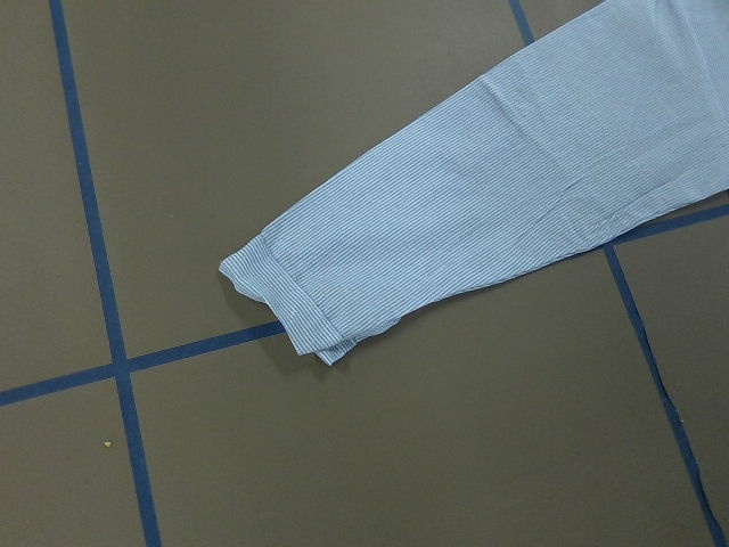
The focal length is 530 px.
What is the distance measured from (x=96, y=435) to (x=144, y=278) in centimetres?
11.6

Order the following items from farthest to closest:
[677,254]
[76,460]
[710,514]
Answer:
[677,254] → [710,514] → [76,460]

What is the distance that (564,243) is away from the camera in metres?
0.442

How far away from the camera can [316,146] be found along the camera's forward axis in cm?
44.0

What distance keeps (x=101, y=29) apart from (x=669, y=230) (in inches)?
20.16

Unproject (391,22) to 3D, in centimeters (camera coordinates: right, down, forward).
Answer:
(2.4, -22.8, 47.5)

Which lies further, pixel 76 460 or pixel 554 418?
pixel 554 418

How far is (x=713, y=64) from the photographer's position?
50.3 cm

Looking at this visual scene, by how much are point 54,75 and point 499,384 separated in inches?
17.11

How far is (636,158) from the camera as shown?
47.0cm

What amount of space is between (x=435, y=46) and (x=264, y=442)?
365mm

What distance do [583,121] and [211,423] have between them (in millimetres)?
402

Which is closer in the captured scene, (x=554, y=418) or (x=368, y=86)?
(x=554, y=418)

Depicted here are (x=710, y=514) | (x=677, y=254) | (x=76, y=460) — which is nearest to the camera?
(x=76, y=460)

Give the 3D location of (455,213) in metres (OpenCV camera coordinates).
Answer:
(0.074, -0.052, 0.435)

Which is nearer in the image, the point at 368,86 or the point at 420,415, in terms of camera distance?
the point at 420,415

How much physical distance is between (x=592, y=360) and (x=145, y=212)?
0.372 metres

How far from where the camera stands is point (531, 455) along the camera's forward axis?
40.1cm

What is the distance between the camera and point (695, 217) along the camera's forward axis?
46.2 centimetres

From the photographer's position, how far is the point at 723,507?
40.7cm

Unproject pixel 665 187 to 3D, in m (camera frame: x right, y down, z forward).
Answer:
(0.265, -0.079, 0.466)

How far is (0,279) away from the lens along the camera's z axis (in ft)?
1.275

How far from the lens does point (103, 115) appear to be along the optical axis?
42.6 centimetres
